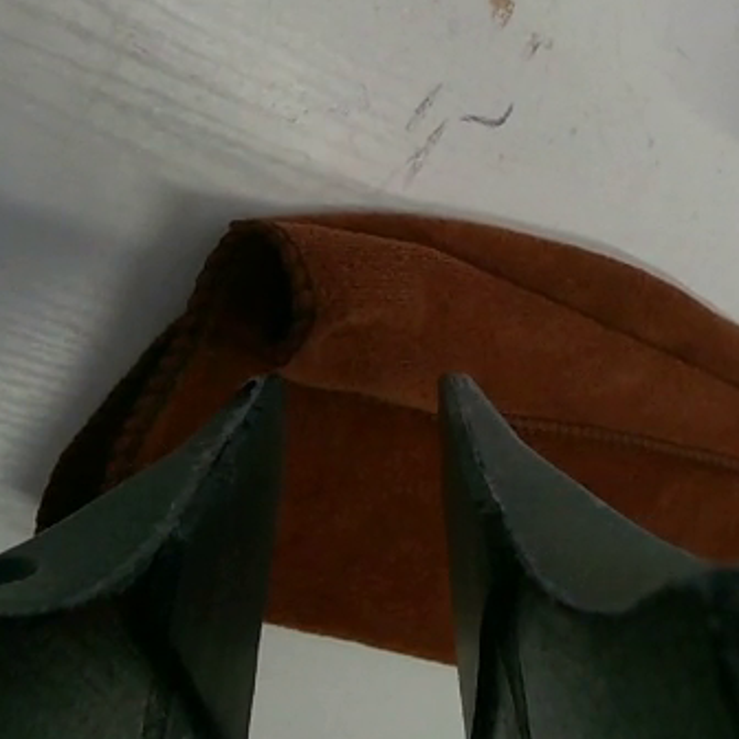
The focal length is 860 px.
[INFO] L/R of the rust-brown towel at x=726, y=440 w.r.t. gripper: Right.
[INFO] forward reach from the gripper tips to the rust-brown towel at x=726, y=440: 6 centimetres.
